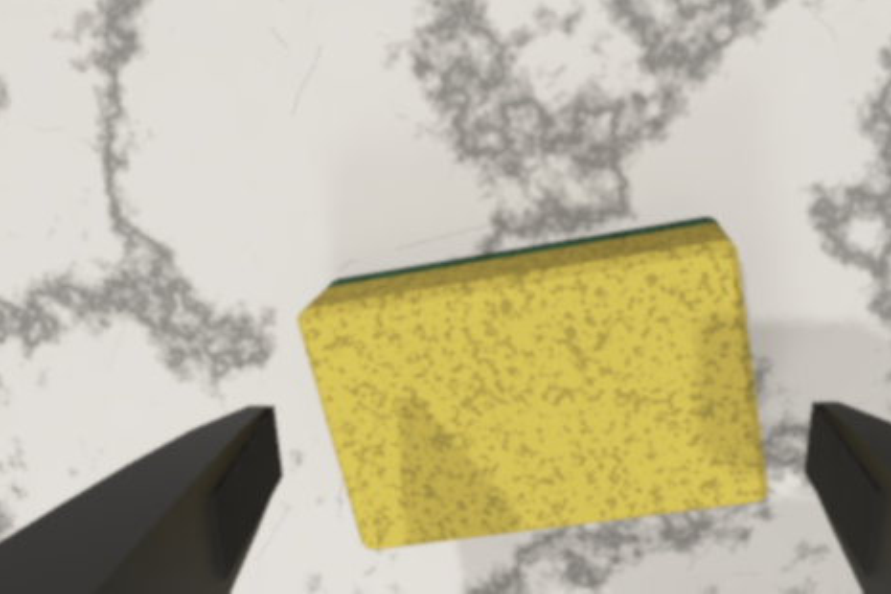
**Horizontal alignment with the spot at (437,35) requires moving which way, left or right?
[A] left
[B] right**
[A]

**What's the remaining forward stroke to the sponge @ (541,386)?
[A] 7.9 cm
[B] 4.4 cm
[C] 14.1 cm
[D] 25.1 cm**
[B]

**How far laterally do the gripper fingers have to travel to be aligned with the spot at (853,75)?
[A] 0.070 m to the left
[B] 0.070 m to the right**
[B]

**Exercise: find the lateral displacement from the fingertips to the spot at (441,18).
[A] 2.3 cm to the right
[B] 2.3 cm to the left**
[B]

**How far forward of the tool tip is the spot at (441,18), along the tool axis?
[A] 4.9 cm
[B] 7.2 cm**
[B]

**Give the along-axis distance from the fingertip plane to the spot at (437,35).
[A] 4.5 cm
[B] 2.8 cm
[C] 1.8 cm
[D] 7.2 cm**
[D]

